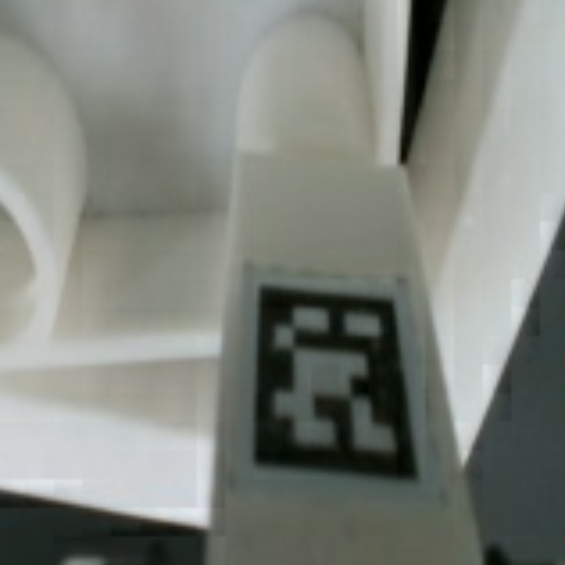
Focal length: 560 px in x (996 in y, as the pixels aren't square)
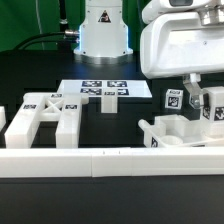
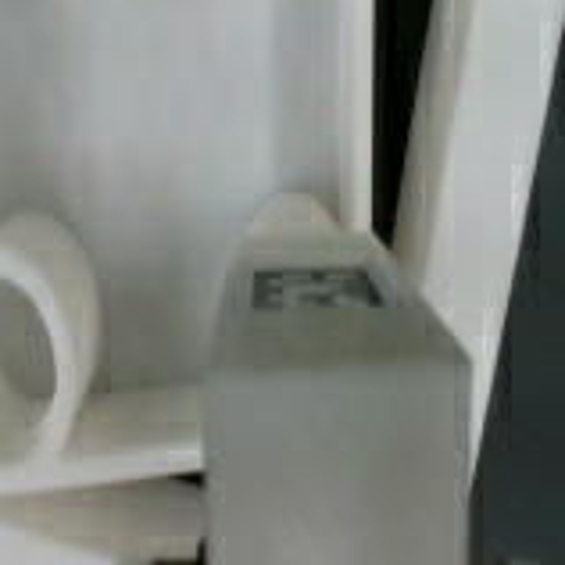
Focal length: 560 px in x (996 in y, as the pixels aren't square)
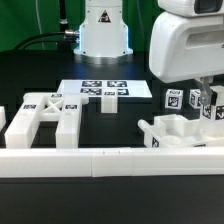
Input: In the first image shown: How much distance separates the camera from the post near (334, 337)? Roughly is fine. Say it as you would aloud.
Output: Eight centimetres.
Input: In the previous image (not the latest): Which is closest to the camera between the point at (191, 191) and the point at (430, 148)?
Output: The point at (430, 148).
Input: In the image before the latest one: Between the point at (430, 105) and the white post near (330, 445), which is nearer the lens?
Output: The white post near (330, 445).
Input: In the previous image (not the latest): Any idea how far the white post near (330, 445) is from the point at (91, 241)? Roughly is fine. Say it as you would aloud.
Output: Eleven centimetres.
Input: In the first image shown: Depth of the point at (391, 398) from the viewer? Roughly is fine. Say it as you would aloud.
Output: Eight centimetres.
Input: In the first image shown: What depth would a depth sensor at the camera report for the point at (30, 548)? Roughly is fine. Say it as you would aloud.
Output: Twenty centimetres.
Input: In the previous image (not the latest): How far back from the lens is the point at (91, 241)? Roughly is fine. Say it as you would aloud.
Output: Fifteen centimetres.
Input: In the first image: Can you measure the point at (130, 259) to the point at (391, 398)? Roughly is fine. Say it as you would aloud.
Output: Eight centimetres.
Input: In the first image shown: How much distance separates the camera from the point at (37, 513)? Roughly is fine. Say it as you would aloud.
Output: Nineteen centimetres.
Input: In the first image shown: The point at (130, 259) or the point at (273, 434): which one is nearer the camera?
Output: The point at (273, 434).
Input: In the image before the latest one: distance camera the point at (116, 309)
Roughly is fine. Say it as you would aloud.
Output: Sixteen centimetres.
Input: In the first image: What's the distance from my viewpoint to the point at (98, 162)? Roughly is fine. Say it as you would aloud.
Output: Fourteen centimetres.
